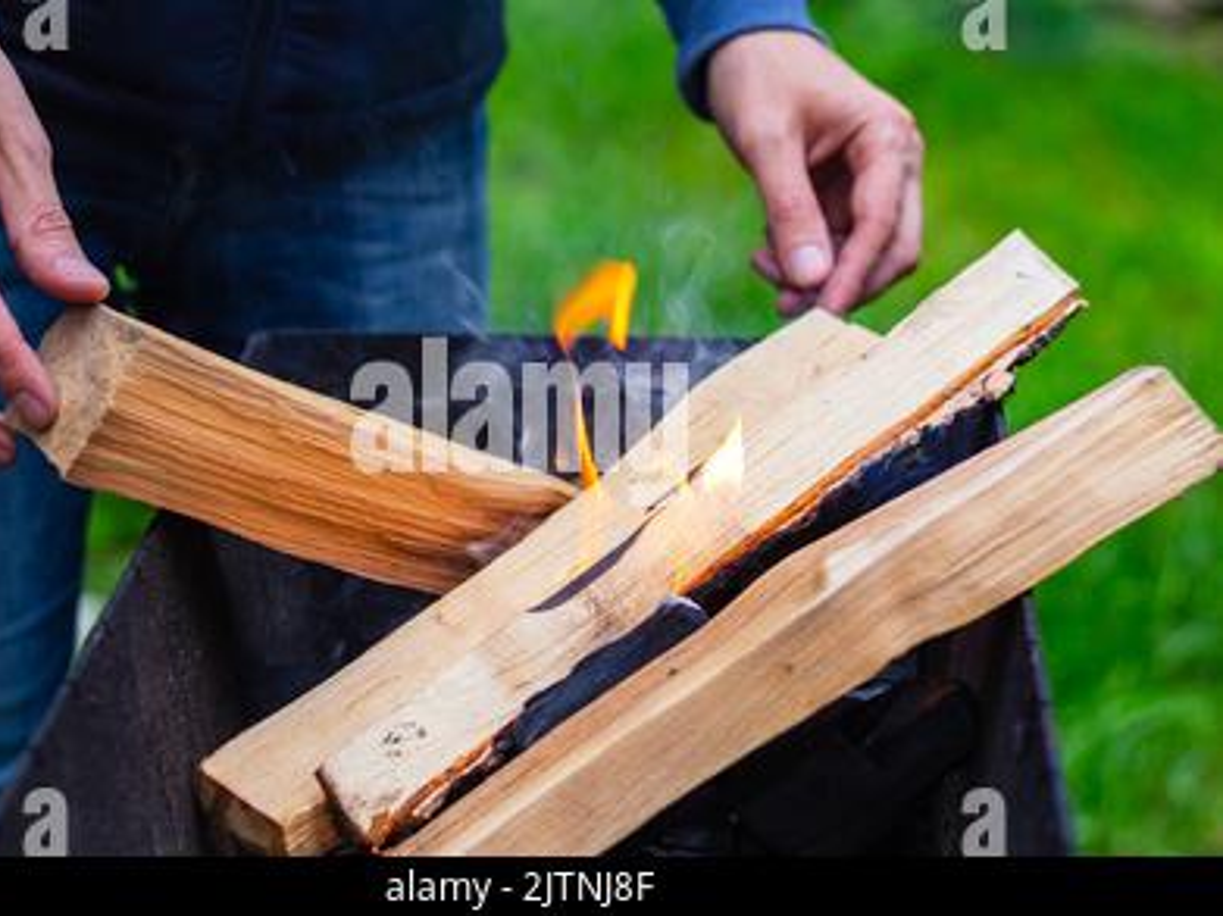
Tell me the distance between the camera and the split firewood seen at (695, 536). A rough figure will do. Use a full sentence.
As far as I can tell, the split firewood seen at (695, 536) is 93 centimeters from the camera.

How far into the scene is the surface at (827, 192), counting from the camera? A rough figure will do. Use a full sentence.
The surface at (827, 192) lies at roughly 110 centimeters from the camera.

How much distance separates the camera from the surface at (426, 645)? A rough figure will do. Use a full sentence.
In this image, the depth of the surface at (426, 645) is roughly 94 centimeters.

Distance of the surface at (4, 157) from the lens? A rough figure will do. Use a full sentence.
The z-distance from the camera to the surface at (4, 157) is 89 centimeters.

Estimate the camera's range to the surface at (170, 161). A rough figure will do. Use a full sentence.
Measured from the camera, the surface at (170, 161) is 108 centimeters away.

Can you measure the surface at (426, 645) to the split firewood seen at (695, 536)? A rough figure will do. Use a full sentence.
The actual distance between the surface at (426, 645) and the split firewood seen at (695, 536) is close to 10 centimeters.

